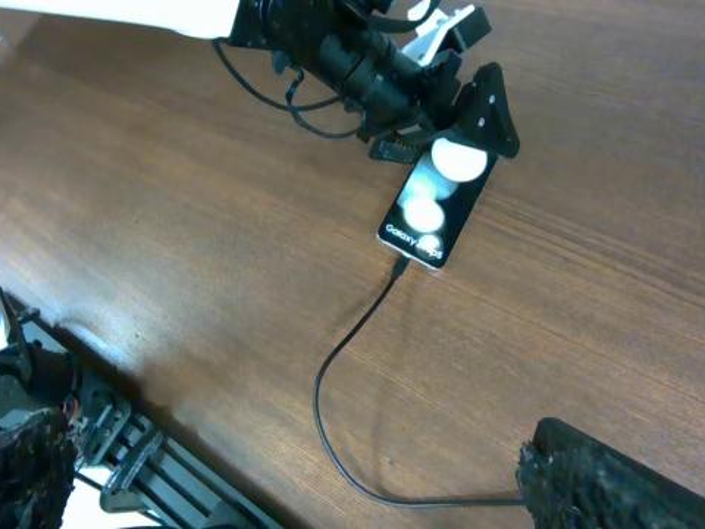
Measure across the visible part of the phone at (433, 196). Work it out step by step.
Physical span ≈ 7.1 cm
Endpoints: (406, 183), (469, 215)
Apparent span = √((469 - 406)² + (215 - 183)²) = 71 px
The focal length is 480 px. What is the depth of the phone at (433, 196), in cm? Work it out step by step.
Depth = focal length · physical span / apparent span = 480 · 7.1 / 71 = 48.0 cm
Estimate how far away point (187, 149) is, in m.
0.620
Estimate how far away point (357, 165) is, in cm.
53.1
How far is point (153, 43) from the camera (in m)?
0.731
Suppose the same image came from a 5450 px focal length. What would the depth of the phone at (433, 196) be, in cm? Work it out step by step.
Depth = focal length · physical span / apparent span = 5450 · 7.1 / 71 = 545.0 cm
